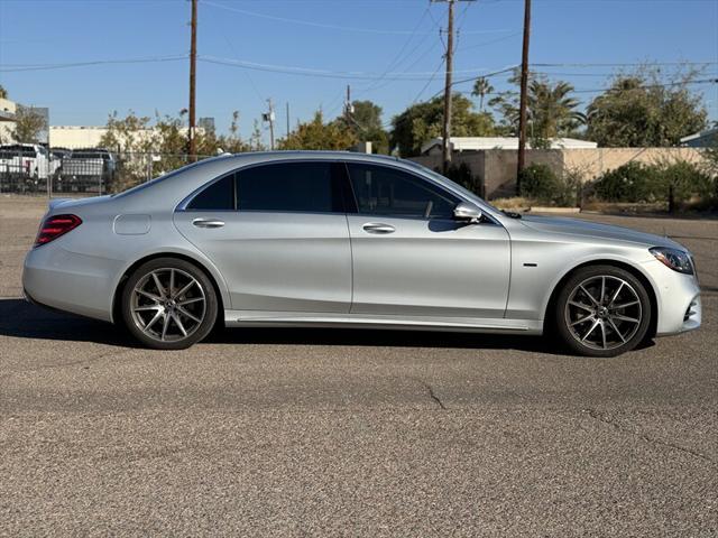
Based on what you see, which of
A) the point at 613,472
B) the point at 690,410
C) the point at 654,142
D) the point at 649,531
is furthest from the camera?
the point at 654,142

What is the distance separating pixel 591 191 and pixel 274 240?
1252 inches

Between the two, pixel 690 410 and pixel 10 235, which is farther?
pixel 10 235

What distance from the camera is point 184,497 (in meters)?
3.88

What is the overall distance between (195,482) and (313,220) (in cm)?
294

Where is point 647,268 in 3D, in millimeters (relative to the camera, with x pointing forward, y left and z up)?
(6625, -2292, 4)

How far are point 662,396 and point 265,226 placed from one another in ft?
10.4

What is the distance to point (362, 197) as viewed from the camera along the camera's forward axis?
669 cm

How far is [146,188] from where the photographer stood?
6.79 m

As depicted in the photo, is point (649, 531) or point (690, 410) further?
point (690, 410)

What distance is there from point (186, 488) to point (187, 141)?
109 feet

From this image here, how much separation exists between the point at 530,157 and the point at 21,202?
22887 millimetres

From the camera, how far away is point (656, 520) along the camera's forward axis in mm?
3721

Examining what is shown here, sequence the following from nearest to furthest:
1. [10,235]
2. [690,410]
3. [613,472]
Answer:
[613,472]
[690,410]
[10,235]

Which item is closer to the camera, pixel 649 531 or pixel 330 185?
pixel 649 531

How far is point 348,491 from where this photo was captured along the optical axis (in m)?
3.97

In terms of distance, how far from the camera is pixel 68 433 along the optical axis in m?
4.68

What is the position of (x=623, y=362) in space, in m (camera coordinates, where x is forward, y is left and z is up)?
(6.62, -2.09, -0.74)

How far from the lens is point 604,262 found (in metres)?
6.64

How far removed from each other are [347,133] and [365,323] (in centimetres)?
4221

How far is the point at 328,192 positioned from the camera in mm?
6727

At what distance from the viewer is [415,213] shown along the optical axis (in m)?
6.65

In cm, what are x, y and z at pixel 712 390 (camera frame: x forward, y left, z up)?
(582, -247, -85)
